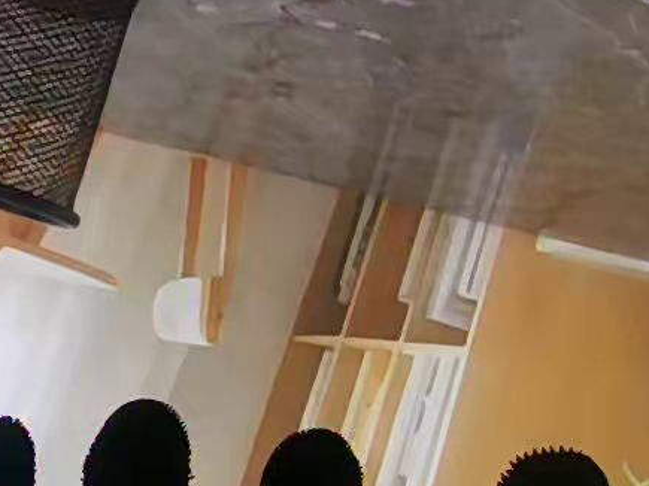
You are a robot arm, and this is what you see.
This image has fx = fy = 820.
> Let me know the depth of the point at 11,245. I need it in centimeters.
Approx. 57.7 centimeters.
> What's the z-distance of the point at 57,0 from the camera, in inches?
Approx. 11.9 inches.
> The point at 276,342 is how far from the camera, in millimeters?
Approx. 562 millimeters.
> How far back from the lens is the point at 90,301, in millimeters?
Approx. 565 millimeters.
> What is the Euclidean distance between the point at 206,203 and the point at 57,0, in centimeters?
Approx. 30.4 centimeters.
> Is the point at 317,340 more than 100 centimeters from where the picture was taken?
No.
